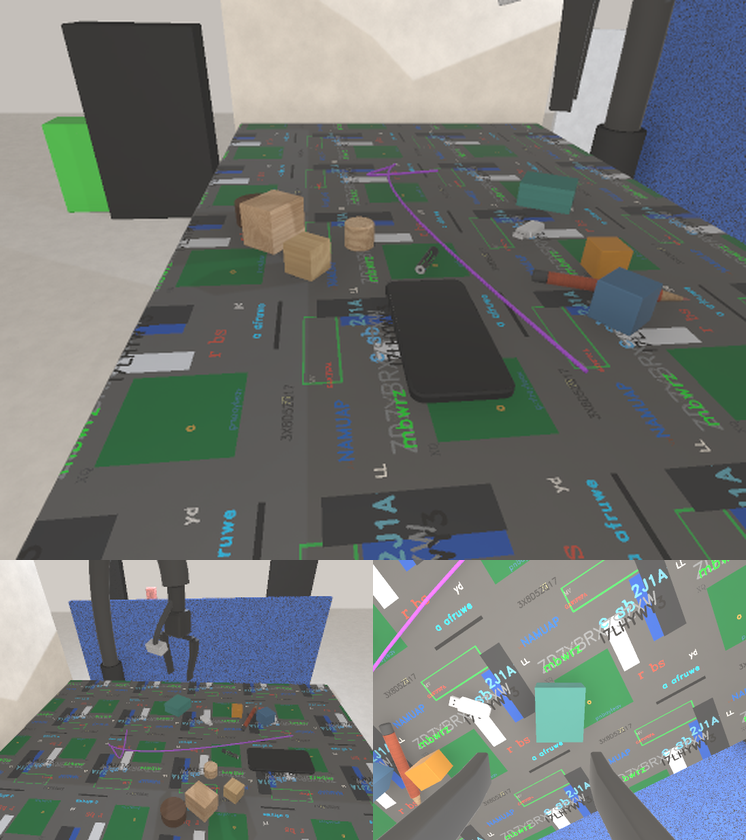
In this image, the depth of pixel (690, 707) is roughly 9.7 inches.
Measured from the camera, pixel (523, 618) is 8.1 inches away.
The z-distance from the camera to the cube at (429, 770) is 8.6 inches.
